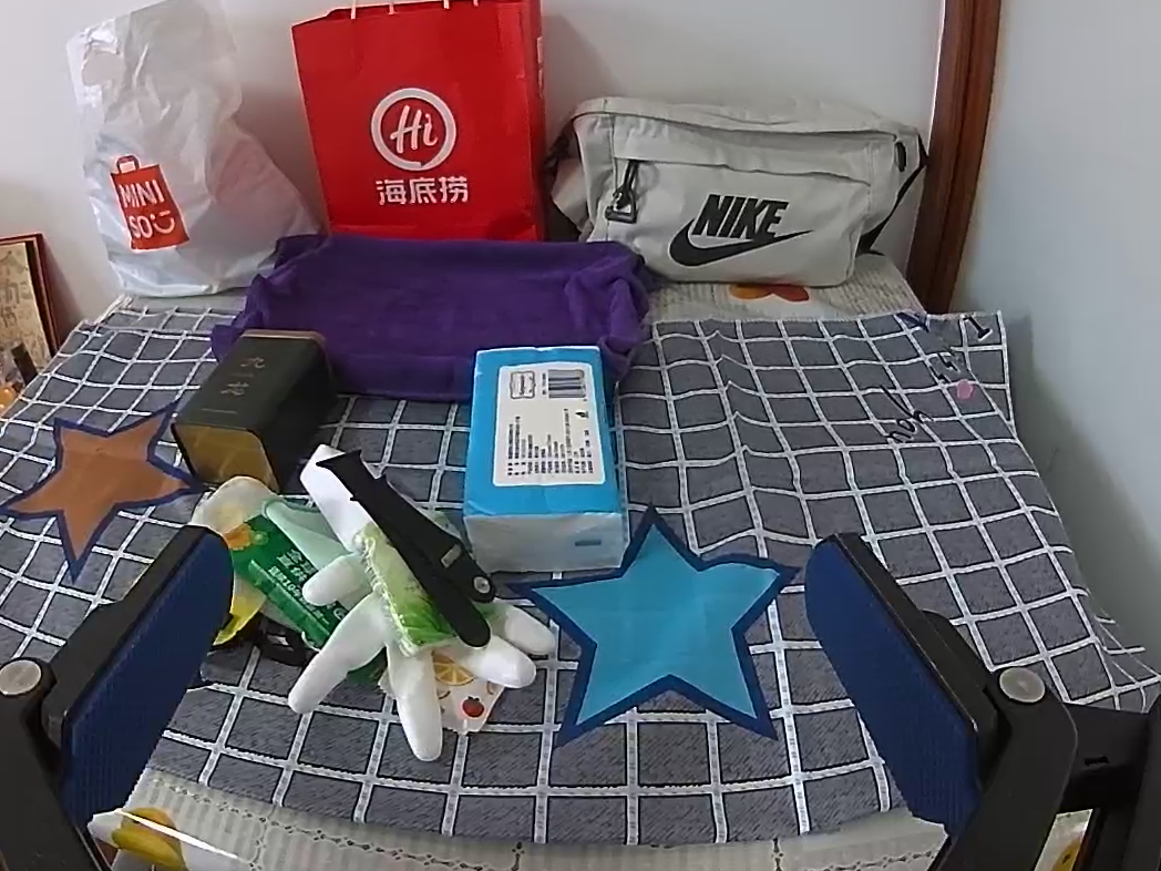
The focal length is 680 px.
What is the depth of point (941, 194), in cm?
71.5
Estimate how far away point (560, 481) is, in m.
0.39
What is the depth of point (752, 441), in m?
0.47
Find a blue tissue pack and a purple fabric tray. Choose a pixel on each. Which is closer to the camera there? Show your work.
Blue tissue pack: pixel (544, 506), depth ≈ 37.2 cm
Purple fabric tray: pixel (402, 311), depth ≈ 65.1 cm
Depths: 37.2 < 65.1
Answer: blue tissue pack
